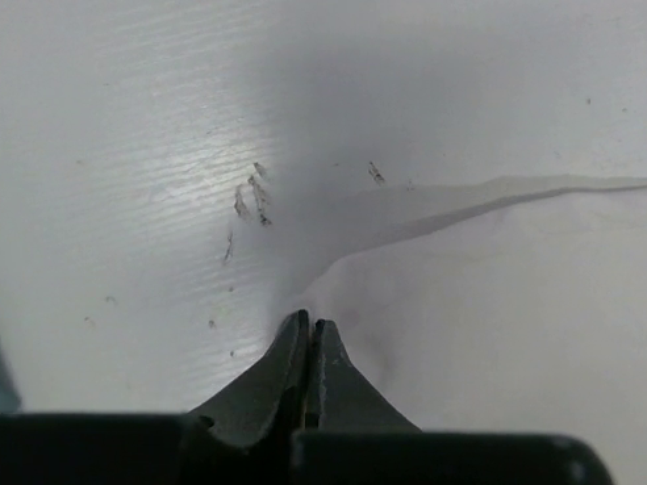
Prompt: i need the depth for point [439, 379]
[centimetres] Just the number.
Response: 22.1

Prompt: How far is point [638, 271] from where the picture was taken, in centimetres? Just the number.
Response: 21.6

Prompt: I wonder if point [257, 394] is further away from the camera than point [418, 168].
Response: No.

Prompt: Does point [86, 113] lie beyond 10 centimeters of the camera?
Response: Yes.

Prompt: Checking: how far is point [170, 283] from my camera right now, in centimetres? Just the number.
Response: 20.7

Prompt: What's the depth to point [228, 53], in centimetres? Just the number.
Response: 19.3

